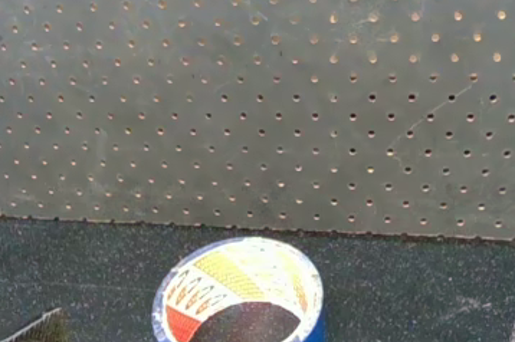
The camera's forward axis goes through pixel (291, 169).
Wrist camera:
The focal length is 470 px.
> How far is the tape roll from the closed-fingertip point along each camera axis (x right, y down, z forward)? Report x, y, z in centimetres, measured from the fingertips.
(-3.3, 5.3, 19.2)
